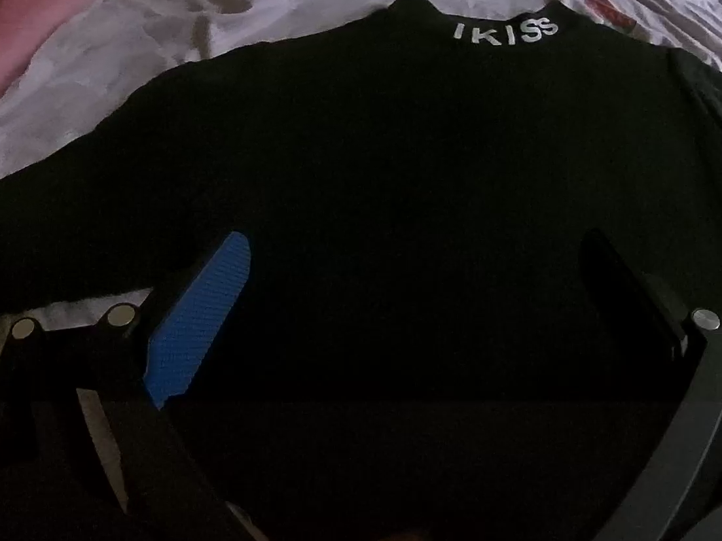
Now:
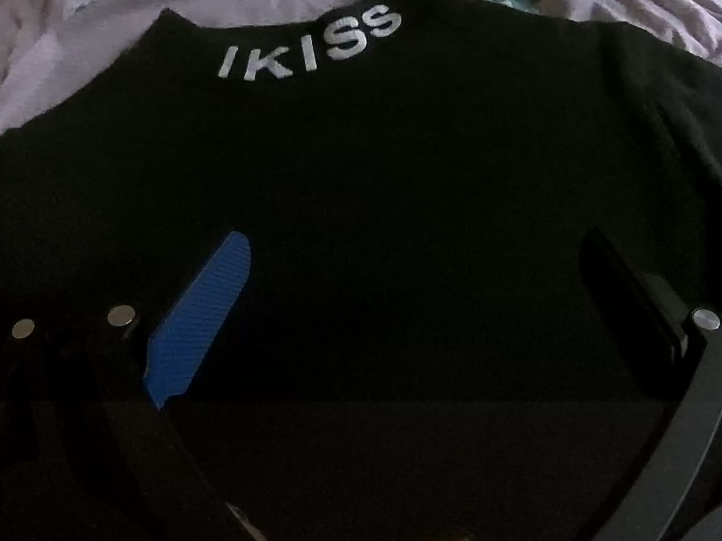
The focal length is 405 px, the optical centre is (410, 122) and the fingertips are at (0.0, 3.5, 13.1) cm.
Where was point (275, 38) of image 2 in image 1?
[486, 24]
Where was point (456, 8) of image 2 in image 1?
[588, 26]
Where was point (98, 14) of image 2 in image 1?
out of view
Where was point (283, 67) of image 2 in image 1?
[495, 39]
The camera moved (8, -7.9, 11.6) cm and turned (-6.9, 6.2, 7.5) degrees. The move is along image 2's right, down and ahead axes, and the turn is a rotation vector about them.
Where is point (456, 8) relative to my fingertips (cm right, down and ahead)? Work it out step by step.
Same point in image 1: (588, 26)
Lens distortion: too large to triangulate
Depth ≈ 20.1 cm
Right of the camera = (x - centre x) × depth / focal length = (456 - 410) × 20.1 / 405 = 2.3 cm
Down from the camera = (y - centre y) × depth / focal length = (8 - 122) × 20.1 / 405 = -5.7 cm
Offset = (right, down, depth) - fingertips = (2.3, -5.7, 20.1) - (0.0, 3.5, 13.1) = (2.3, -9.2, 7.0) cm
Between the fingers? no
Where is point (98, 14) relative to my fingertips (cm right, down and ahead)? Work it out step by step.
Same point in image 1: out of view, so can't triangulate
Depth ≈ 19.9 cm
Right of the camera ≈ -20.5 cm
Down from the camera ≈ -7.1 cm
Offset = (right, down, depth) - fingertips = (-20.5, -7.1, 19.9) - (0.0, 3.5, 13.1) = (-20.5, -10.6, 6.8) cm
Between the fingers? no
